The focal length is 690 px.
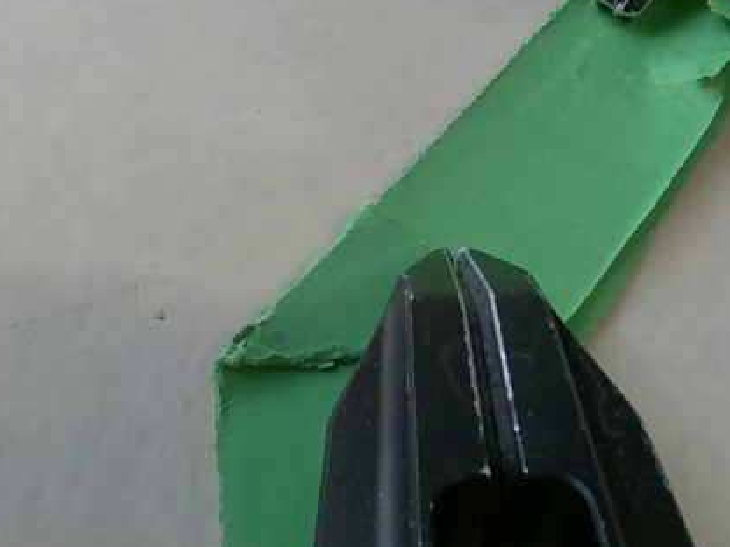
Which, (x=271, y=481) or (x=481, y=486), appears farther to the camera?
(x=271, y=481)

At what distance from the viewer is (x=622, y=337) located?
0.099 metres

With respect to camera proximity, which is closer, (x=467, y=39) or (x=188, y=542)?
(x=188, y=542)

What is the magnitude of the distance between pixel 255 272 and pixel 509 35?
0.062 m

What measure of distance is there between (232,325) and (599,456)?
0.177ft

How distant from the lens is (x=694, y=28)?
0.118 meters

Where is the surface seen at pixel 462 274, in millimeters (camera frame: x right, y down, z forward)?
(13, 0, 88)

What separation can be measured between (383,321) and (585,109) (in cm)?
5.8

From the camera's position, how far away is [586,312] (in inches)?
3.96

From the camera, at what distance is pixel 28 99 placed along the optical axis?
0.114m

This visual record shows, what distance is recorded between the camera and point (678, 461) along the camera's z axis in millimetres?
90

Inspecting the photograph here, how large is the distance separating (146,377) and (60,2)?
7.4 cm

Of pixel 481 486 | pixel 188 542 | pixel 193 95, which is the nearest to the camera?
pixel 481 486

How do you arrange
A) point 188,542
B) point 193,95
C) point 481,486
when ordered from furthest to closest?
point 193,95 → point 188,542 → point 481,486

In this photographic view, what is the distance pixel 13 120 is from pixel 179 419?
0.058 metres

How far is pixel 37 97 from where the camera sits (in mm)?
115

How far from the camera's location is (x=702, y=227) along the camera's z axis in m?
0.105

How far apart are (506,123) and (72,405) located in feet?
0.254

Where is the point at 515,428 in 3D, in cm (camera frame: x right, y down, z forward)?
(1.3, 1.4, 6.1)

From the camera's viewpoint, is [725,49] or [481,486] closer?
[481,486]

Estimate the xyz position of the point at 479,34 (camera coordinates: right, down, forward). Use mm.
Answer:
(20, -43, 120)

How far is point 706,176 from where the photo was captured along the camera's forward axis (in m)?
0.109

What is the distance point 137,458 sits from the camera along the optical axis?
0.294ft
